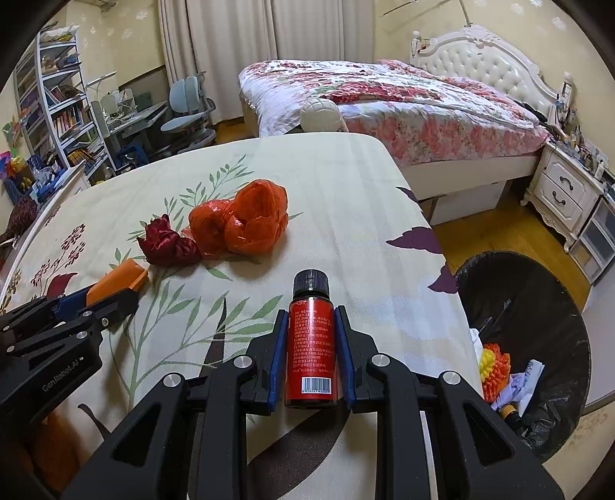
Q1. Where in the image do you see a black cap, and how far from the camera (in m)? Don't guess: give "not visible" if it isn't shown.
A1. [311, 284], 0.120 m

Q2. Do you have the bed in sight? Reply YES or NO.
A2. YES

